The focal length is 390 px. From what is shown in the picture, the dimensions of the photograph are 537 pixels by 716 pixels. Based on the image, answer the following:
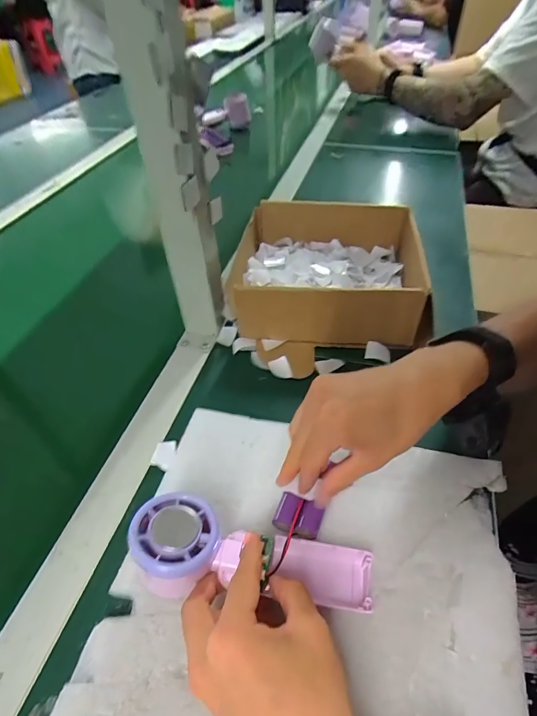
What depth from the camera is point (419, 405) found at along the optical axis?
256mm

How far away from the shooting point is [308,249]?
57.8cm

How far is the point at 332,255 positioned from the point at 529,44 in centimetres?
75.6

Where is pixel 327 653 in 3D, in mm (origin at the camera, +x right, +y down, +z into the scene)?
(31, 156, 178)

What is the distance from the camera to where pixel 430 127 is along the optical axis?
3.383ft

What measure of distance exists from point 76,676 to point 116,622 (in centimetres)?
3.7

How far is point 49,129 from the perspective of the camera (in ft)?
3.562

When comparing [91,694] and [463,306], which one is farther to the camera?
[463,306]

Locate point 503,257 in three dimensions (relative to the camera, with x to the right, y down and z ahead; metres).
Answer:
(0.439, -0.172, 0.768)

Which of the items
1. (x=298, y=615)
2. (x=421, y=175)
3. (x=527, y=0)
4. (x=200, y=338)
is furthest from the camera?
(x=527, y=0)

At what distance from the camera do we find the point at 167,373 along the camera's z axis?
43.8 centimetres

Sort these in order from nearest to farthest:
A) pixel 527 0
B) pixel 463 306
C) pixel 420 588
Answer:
1. pixel 420 588
2. pixel 463 306
3. pixel 527 0

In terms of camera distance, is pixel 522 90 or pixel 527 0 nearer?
pixel 522 90

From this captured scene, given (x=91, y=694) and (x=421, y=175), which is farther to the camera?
(x=421, y=175)

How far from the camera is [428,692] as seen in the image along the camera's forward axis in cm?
20.0

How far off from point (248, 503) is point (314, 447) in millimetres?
96

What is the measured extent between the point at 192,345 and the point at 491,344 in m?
0.310

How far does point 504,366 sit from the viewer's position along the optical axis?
30.0cm

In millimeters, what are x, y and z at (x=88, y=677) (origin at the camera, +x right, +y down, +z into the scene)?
(-115, 204, 218)

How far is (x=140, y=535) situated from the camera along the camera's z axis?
0.232 m

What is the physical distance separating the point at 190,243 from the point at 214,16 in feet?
6.527

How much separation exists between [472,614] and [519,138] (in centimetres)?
126.0

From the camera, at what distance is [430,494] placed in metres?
0.306
